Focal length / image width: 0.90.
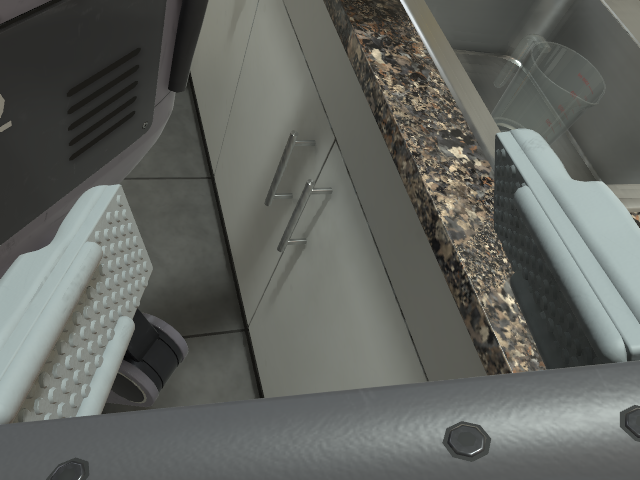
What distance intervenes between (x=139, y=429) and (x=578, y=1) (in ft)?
3.61

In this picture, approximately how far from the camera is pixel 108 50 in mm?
338

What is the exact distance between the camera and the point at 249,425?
6.5 cm

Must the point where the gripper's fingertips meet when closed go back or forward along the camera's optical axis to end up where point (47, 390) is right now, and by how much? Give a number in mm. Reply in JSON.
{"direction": "back", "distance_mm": 47}

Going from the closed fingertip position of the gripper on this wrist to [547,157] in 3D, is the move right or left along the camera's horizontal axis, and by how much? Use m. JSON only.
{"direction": "right", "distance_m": 0.052}

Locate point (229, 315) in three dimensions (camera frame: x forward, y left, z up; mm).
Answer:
(1428, 224, -187)

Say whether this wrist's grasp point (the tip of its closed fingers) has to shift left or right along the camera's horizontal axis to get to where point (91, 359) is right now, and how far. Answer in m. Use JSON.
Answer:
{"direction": "left", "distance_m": 0.047}

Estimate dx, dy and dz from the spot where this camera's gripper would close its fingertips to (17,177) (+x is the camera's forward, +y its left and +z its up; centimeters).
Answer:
(17.7, 17.1, 2.7)

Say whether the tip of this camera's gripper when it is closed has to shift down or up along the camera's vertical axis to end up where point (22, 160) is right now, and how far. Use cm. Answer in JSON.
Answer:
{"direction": "up", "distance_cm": 3.6}

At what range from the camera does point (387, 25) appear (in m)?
0.69

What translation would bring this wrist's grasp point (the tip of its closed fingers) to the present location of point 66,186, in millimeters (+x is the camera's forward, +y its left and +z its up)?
(231, 166, 26)

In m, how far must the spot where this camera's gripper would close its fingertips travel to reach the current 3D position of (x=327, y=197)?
0.69

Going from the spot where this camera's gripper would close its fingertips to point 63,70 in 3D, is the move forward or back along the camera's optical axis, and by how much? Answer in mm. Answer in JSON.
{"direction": "forward", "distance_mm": 158}

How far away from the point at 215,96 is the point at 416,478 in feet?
4.71

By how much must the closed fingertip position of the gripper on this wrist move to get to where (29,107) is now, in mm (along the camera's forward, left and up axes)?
(151, 151, 61)

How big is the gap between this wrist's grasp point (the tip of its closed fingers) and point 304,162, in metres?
0.77

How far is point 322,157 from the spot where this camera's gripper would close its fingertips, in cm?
71.0

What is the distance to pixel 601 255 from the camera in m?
0.10

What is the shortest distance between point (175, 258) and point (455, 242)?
1078 millimetres

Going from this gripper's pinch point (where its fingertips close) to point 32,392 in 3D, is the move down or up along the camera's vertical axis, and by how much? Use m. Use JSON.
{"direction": "down", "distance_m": 0.036}
